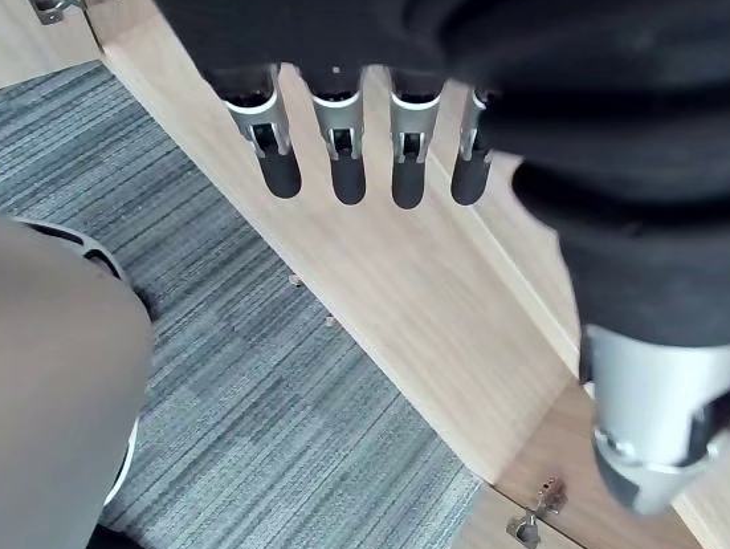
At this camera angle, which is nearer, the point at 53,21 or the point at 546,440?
the point at 53,21

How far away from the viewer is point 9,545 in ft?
0.481

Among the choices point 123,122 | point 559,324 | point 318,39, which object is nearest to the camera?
point 318,39

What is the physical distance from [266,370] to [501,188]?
1.609 ft

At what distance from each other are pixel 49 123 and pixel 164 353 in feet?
1.051

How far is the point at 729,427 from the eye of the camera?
0.045 m

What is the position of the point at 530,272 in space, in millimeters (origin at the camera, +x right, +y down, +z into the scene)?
(84, -1, 198)

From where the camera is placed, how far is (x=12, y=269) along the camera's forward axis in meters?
0.173

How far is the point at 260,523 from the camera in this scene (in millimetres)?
581

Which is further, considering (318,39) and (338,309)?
(338,309)

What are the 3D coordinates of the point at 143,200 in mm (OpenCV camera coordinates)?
(-293, -99, 564)

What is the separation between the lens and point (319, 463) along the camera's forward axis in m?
0.613

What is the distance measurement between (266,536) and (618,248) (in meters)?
0.675

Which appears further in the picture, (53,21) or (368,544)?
(368,544)

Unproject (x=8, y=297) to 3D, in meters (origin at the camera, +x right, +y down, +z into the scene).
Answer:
(-0.135, 0.009, 0.165)

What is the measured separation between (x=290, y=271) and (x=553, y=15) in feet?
1.961

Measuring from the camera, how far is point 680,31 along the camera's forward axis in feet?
0.104

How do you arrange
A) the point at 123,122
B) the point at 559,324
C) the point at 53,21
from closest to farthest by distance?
1. the point at 559,324
2. the point at 53,21
3. the point at 123,122

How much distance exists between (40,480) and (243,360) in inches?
17.18

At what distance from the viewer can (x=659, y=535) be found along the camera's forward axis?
416 millimetres

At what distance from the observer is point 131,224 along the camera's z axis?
55.8 centimetres

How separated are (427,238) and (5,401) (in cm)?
53.0

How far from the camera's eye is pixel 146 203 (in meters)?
0.565
